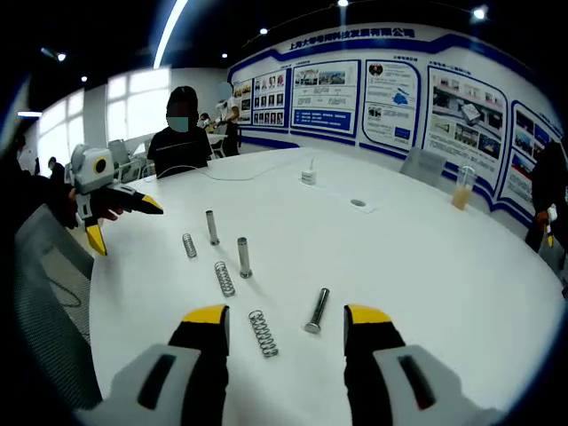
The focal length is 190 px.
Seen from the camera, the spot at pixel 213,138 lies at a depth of 1928 millimeters.
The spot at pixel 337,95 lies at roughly 1941 millimeters from the camera.
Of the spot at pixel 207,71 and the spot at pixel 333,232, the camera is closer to the spot at pixel 333,232.
